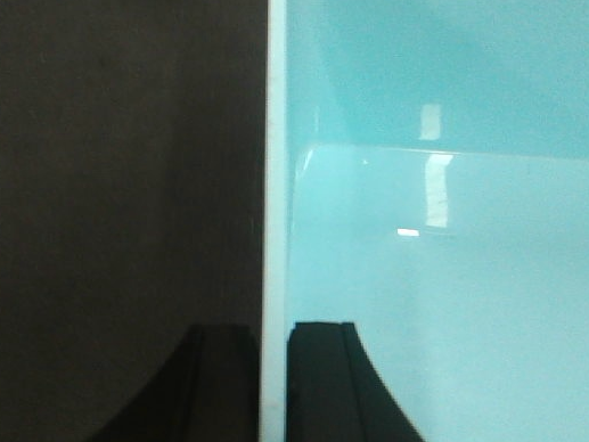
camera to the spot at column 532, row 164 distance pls 233 mm
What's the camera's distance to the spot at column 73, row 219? 369 mm
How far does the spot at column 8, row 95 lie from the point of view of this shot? 400 mm
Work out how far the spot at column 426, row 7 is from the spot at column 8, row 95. 328 mm
